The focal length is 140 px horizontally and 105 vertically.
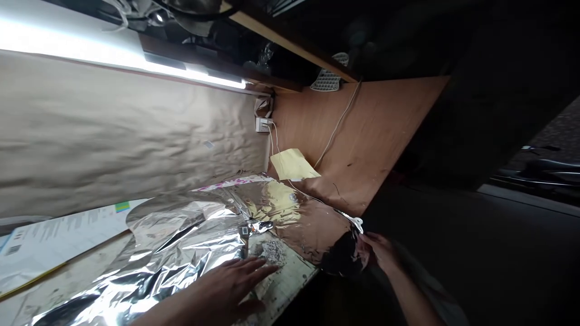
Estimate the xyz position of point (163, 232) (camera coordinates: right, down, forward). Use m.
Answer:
(-0.341, 0.261, 0.401)

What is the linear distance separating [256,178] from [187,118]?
492 millimetres

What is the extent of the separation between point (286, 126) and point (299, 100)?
152 millimetres

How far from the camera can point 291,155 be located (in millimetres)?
594

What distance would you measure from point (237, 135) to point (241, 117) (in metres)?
0.10

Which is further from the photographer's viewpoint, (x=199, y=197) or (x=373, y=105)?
(x=199, y=197)

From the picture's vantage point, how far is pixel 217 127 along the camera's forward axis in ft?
1.90

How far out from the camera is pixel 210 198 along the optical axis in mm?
592

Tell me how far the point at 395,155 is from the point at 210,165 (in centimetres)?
69.6

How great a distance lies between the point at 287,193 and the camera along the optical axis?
2.295 feet

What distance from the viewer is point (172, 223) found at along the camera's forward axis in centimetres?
43.3

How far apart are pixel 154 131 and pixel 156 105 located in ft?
0.33

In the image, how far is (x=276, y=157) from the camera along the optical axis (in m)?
0.73

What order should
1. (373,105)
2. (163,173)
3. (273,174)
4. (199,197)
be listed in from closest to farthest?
1. (373,105)
2. (163,173)
3. (199,197)
4. (273,174)

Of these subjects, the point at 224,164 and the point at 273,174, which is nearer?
the point at 224,164

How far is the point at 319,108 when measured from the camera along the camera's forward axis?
1.760 feet

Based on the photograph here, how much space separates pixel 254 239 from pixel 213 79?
58.3 cm

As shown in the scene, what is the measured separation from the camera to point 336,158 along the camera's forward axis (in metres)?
0.54

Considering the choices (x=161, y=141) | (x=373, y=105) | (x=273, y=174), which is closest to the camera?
(x=373, y=105)

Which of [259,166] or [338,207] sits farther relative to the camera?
[259,166]

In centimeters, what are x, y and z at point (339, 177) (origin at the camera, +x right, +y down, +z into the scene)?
(22.1, 7.7, 56.4)

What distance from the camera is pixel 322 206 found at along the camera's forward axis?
0.60m

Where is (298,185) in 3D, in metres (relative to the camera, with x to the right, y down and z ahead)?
(0.077, 0.154, 0.725)
